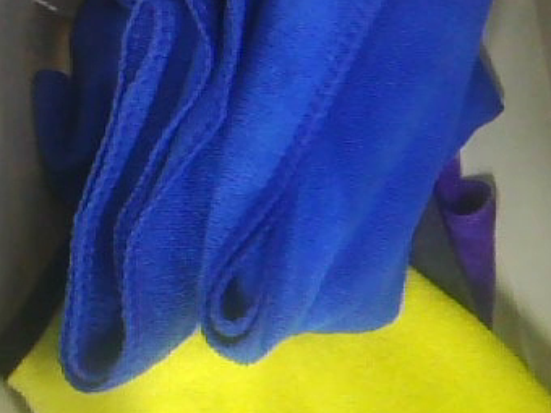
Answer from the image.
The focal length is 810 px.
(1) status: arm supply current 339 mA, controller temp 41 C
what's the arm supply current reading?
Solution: 339 mA
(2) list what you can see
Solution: Folded blue cloth, a bright yellow cloth and a bit of purple cloth, with pale container walls around them.
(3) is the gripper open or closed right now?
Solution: Can't tell, no gripper fingers are clearly visible in this view.
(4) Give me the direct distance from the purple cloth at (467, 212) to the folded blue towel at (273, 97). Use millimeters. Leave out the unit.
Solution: 134
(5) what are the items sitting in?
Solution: They appear to be in a light grey or off-white container with its sides visible at the edges.
